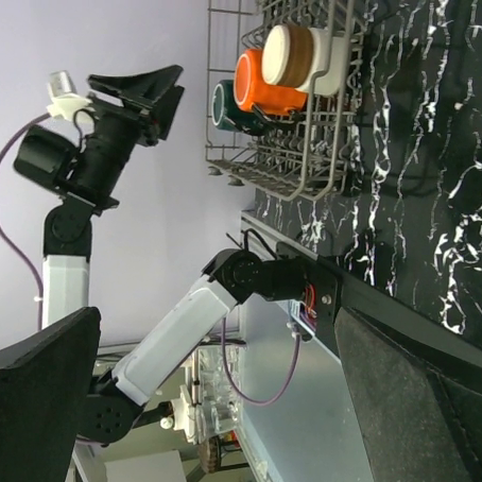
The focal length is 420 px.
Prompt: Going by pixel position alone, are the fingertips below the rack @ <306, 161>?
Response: Yes.

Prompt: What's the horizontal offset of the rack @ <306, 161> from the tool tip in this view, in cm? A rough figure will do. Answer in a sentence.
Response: The side offset from the fingertips to the rack @ <306, 161> works out to 9 centimeters right.

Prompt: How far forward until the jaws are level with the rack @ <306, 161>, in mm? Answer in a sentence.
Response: Along the tool axis, the rack @ <306, 161> sits beyond the tool tip by 272 millimeters.

